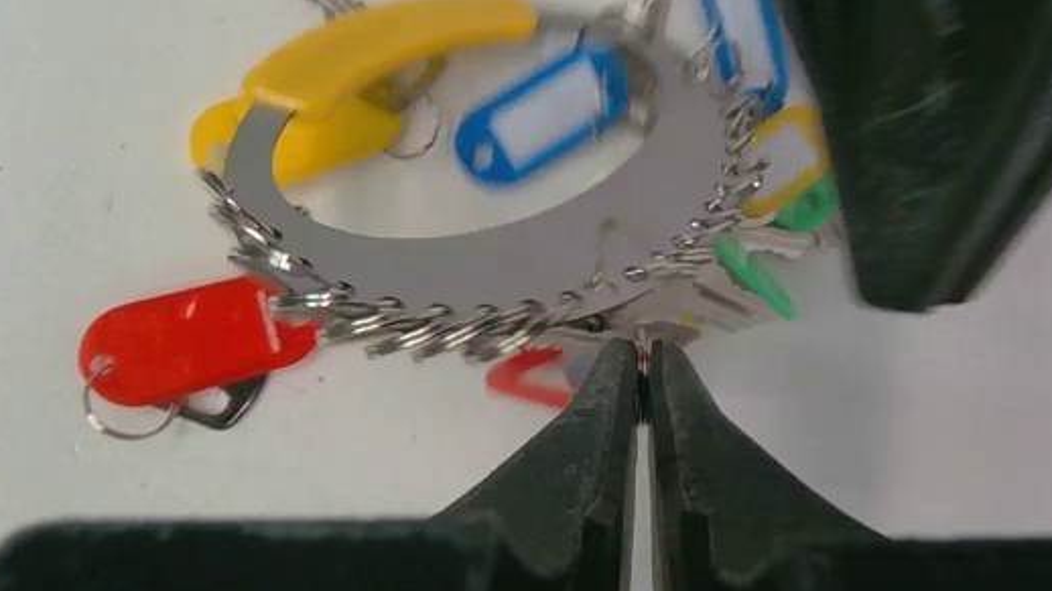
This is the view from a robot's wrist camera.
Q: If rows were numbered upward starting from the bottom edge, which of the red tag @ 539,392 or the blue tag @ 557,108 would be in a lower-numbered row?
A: The red tag.
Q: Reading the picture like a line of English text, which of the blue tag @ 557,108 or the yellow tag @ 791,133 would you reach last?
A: The yellow tag.
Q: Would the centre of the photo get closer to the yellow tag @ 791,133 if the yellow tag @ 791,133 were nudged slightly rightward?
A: No.
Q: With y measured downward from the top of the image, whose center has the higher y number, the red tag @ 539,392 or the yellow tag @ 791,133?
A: The red tag.
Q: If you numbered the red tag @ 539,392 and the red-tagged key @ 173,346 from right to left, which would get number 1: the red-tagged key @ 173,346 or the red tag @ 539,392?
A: The red tag.
